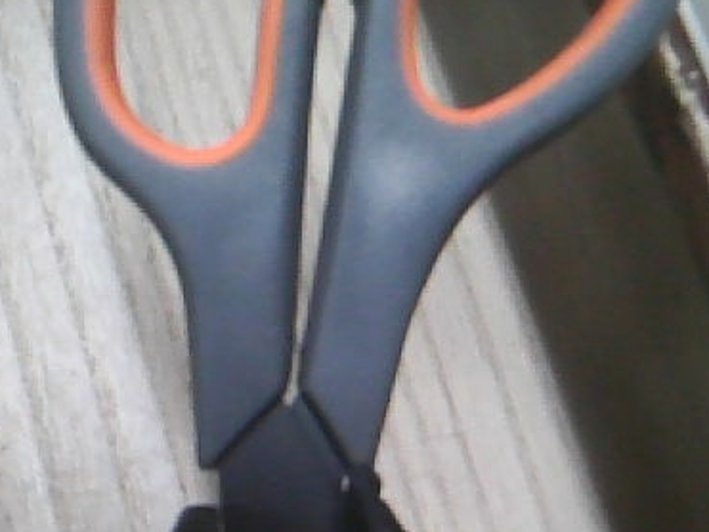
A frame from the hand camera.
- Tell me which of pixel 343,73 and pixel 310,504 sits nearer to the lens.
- Pixel 310,504.
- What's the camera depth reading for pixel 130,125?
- Approximately 11.6 cm.
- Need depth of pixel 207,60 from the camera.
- Approximately 22.7 cm.
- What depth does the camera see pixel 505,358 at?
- Approximately 22.7 cm.
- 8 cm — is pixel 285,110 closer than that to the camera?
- No.
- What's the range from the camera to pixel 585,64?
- Approximately 11.9 cm.
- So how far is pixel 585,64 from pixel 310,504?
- Approximately 6.3 cm.
